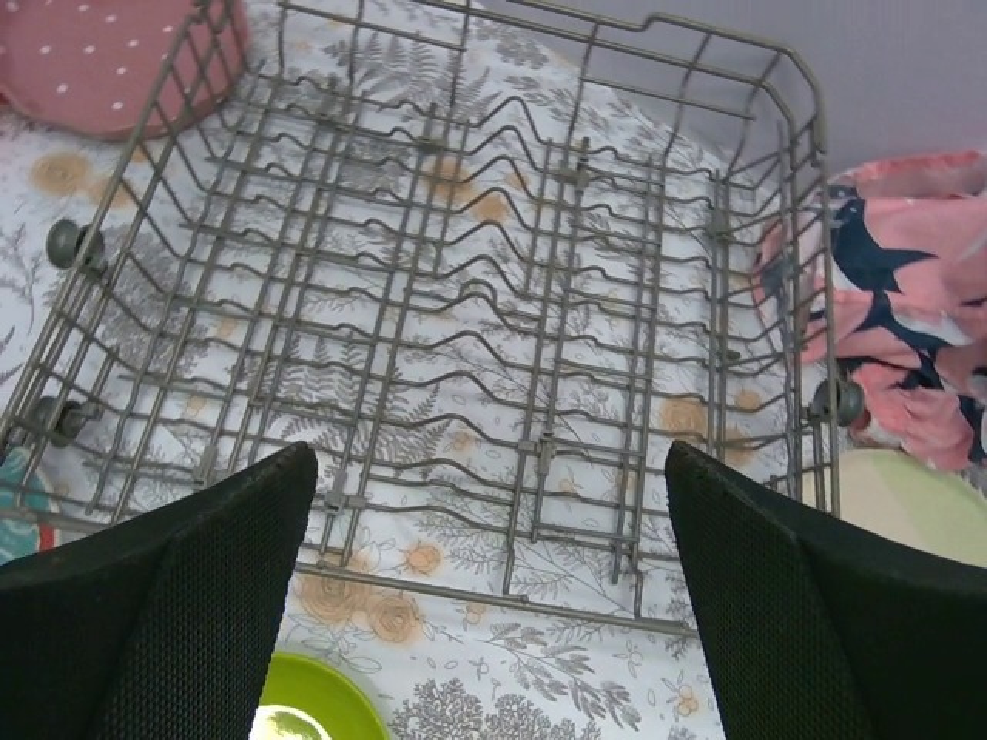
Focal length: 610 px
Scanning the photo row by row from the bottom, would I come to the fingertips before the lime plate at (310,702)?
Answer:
No.
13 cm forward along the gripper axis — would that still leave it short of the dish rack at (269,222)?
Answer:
yes
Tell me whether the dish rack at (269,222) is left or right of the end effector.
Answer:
Left, no doubt.
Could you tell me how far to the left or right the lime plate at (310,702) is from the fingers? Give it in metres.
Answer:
0.103 m left or so.
